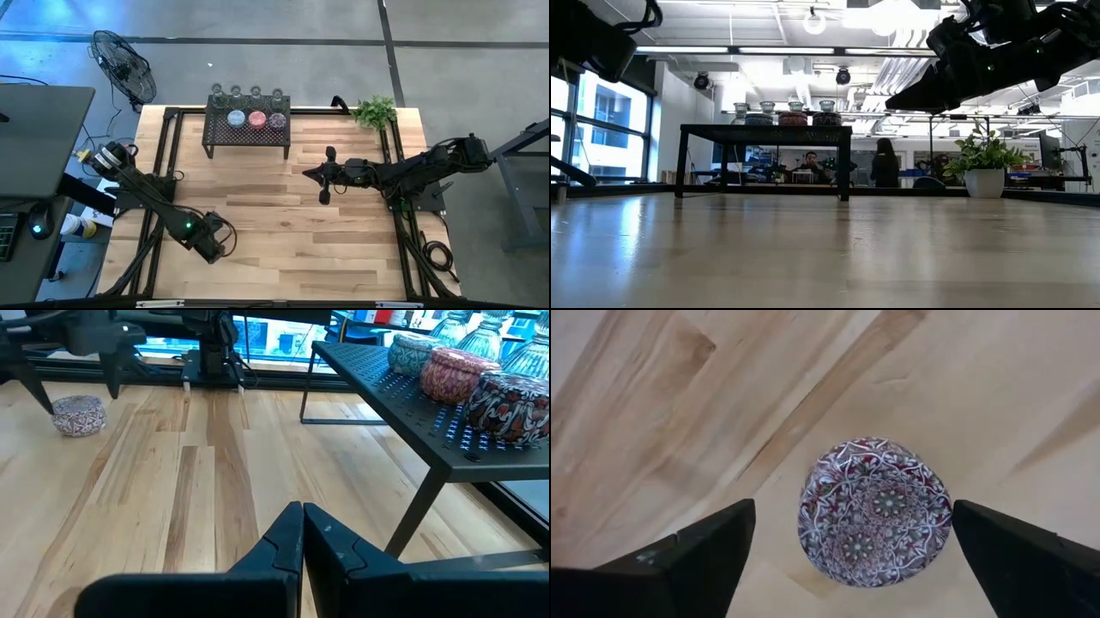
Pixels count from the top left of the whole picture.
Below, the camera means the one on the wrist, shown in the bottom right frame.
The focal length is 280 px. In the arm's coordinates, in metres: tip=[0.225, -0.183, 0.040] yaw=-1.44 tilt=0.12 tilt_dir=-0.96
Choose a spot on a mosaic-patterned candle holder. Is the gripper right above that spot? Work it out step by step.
Mosaic-patterned candle holder: at (875, 511)
Going straight down, the gripper lands at: (850, 506)
Error right in the image ≈ 0.011 m
Error up in the image ≈ -0.002 m
Image right, in the arm's axes = (cos(yaw), sin(yaw)) = (cos(-1.44), sin(-1.44)) = (0.130, -0.991)
Image up, in the arm's axes = (-sin(yaw), cos(yaw)) = (0.991, 0.130)
Move = error right × image right + error up × image up = 0.011 × (0.130, -0.991) + (-0.002) × (0.991, 0.130) = (-0.001, -0.011) m
Goal = tip + move = (0.225, -0.183) + (-0.001, -0.011) = (0.224, -0.194) m
Distance to move = √((-0.001)² + (-0.011)²) = 0.011 m
Lined up (within 0.02 m)? 0.011 < 0.02, so yes
